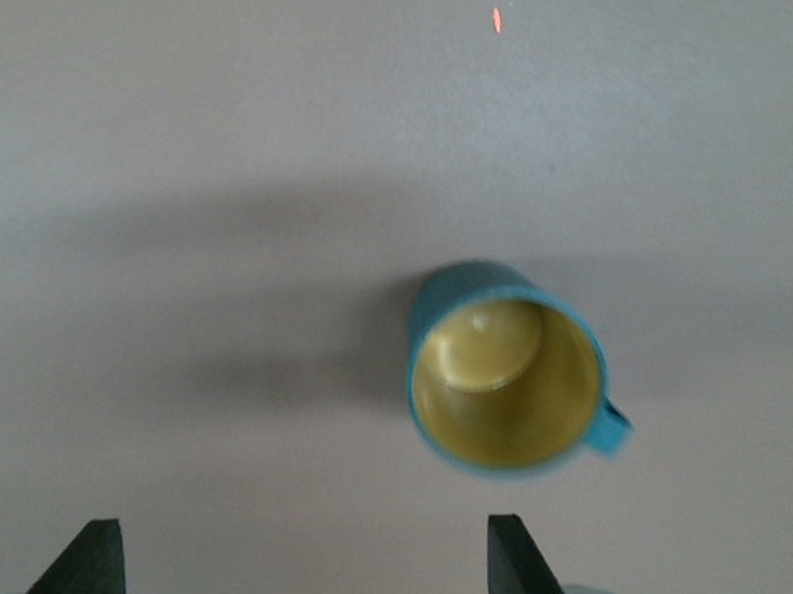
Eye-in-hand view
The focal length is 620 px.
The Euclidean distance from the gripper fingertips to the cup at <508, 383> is 211 mm.
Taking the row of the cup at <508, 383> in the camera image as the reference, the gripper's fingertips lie below it.
